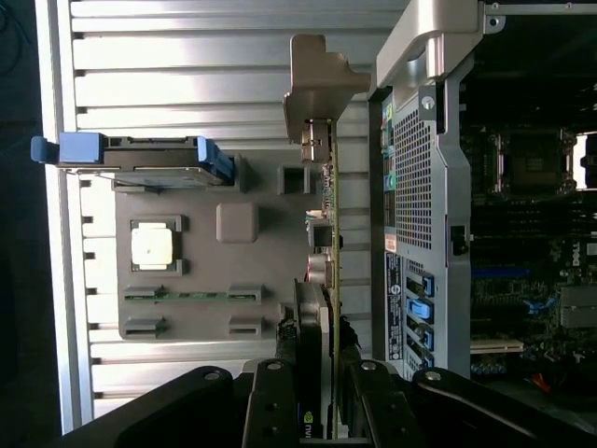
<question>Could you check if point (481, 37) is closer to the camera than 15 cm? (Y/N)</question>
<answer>N</answer>
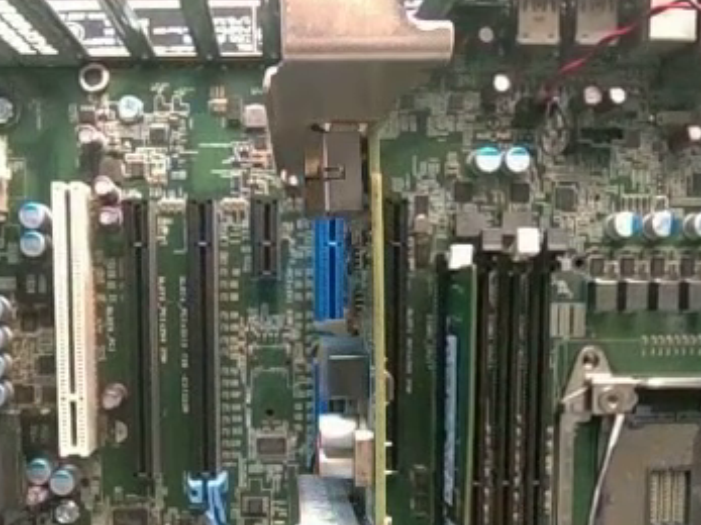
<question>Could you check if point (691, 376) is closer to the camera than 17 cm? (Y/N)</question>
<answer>N</answer>
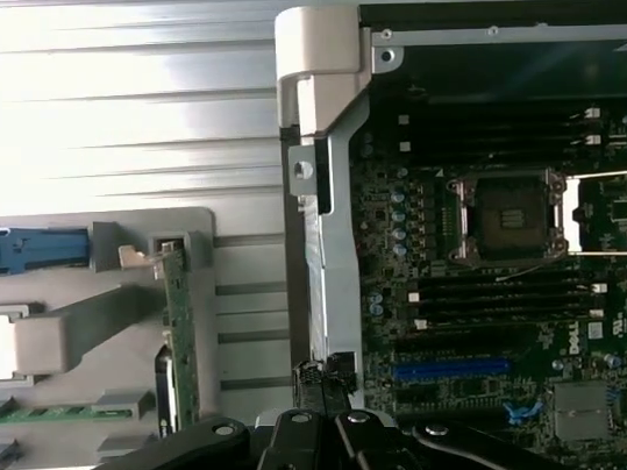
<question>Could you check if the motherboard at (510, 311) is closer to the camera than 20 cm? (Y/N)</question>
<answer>N</answer>
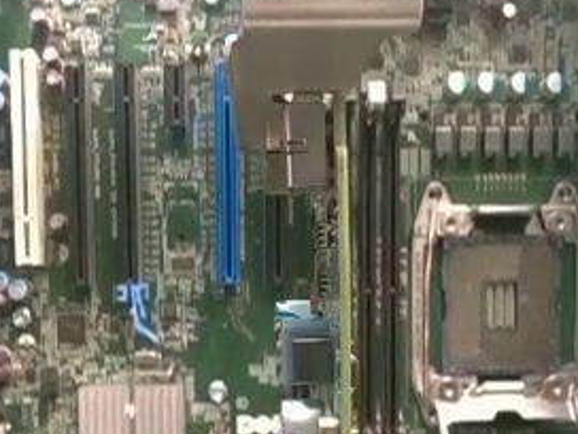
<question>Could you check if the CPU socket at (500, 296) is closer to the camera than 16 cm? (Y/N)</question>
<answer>N</answer>
